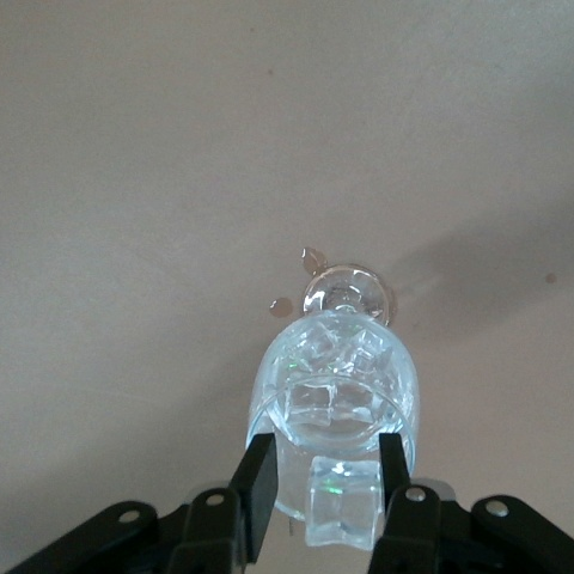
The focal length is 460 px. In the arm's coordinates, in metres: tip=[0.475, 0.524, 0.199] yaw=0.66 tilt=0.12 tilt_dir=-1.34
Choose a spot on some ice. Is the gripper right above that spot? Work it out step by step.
Ice: pixel (344, 496)
Spot straight below the gripper: (329, 439)
Offset right in the image: about 0.007 m
Offset up in the image: about -0.014 m
Image right, in the arm's axes = (cos(yaw), sin(yaw)) = (cos(0.66), sin(0.66)) = (0.790, 0.613)
Image up, in the arm's axes = (-sin(yaw), cos(yaw)) = (-0.613, 0.790)
Move = offset right * image right + offset up * image up = 0.007 * (0.790, 0.613) + (-0.014) * (-0.613, 0.790) = (0.014, -0.007) m
Target = tip + move = (0.475, 0.524) + (0.014, -0.007) = (0.489, 0.517) m
Distance to move = sqrt(0.014^2 + (-0.007)^2) = 0.016 m
Lined up (within 0.02 m)? 0.016 < 0.02, so yes
